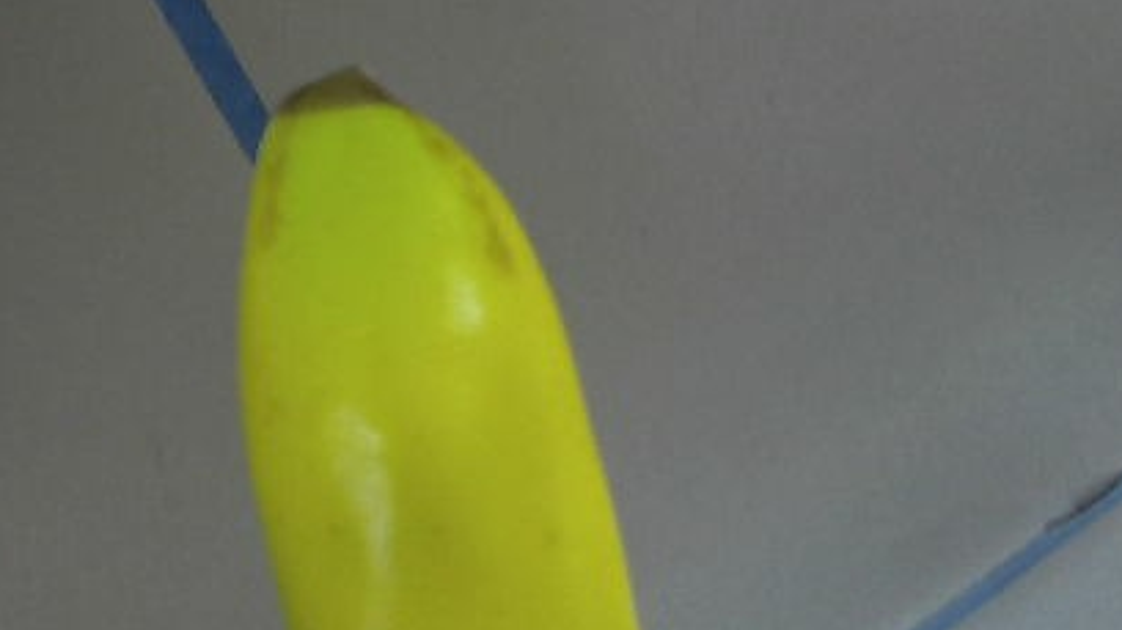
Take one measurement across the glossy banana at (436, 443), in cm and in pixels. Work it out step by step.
Physical span ≈ 4.3 cm
Opposite edges: (256, 484), (583, 411)
Span in pixels = √((583 − 256)² + (484 − 411)²) = 335 px
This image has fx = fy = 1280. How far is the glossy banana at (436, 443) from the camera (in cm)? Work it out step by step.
Distance = focal length × physical span / span in pixels = 1280 × 4.3 / 335 = 16.4 cm
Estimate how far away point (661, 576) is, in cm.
39.0
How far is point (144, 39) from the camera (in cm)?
30.2
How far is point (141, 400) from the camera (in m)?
0.326
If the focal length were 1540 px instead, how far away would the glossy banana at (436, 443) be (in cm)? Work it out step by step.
Distance = focal length × physical span / span in pixels = 1540 × 4.3 / 335 = 19.8 cm
